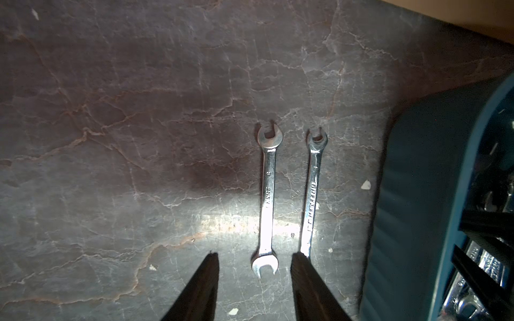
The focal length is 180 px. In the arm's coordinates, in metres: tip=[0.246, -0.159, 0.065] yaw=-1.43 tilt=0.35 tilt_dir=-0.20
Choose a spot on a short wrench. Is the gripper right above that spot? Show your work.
Short wrench: at (268, 200)
Where the gripper would land: (247, 213)
Error right in the image ≈ 0.017 m
Error up in the image ≈ 0.012 m
Image right, in the arm's axes = (cos(yaw), sin(yaw)) = (cos(-1.43), sin(-1.43)) = (0.140, -0.990)
Image up, in the arm's axes = (-sin(yaw), cos(yaw)) = (0.990, 0.140)
Move = error right × image right + error up × image up = 0.017 × (0.140, -0.990) + 0.012 × (0.990, 0.140) = (0.014, -0.015) m
Target = tip + move = (0.246, -0.159) + (0.014, -0.015) = (0.260, -0.174) m
Distance to move = √(0.014² + (-0.015)²) = 0.021 m
Lined up (within 0.02 m)? 0.021 ≥ 0.02, so no
